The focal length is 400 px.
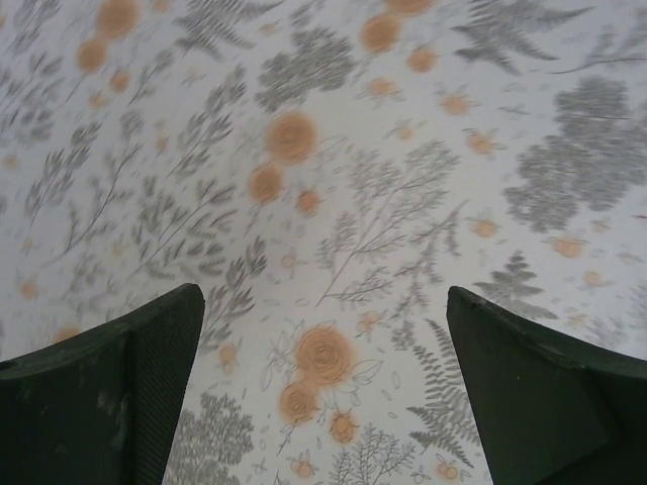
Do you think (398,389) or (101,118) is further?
(101,118)

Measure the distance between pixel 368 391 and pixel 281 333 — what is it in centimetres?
7.9

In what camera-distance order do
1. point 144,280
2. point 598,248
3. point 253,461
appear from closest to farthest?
point 598,248 → point 253,461 → point 144,280

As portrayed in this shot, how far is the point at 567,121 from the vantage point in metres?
0.283

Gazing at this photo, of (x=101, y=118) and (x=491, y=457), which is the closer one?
(x=491, y=457)

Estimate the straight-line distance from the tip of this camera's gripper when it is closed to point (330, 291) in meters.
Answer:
0.158

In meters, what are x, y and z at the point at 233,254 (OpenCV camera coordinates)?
(-0.070, 0.009, 0.320)

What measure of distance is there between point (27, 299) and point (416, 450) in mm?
351

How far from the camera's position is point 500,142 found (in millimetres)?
290

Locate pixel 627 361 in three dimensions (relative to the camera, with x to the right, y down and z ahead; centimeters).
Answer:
(6.1, 2.3, 7.7)

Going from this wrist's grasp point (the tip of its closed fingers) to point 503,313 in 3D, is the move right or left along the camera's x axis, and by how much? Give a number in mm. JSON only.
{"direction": "right", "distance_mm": 50}

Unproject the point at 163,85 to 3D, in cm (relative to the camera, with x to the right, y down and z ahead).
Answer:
(-13.3, -13.5, 33.5)

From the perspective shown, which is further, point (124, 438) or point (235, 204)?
point (235, 204)

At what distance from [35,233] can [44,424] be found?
35.1 centimetres

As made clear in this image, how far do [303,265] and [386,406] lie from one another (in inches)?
4.87

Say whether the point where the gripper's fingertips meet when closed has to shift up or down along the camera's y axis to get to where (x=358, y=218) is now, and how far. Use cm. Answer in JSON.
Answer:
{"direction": "up", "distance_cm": 3.8}

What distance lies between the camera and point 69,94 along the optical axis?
0.349 meters

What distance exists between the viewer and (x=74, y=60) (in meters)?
0.350

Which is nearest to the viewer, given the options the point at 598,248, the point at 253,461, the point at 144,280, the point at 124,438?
the point at 124,438

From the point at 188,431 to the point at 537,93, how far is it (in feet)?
1.233

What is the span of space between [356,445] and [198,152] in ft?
0.865

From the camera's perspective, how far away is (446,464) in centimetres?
28.8

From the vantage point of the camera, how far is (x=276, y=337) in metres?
0.311

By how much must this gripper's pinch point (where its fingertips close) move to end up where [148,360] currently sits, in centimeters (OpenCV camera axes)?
(-4.7, 1.3, -4.4)

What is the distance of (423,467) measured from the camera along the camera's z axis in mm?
290

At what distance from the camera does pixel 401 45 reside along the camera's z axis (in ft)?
0.998

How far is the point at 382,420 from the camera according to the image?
11.66 inches
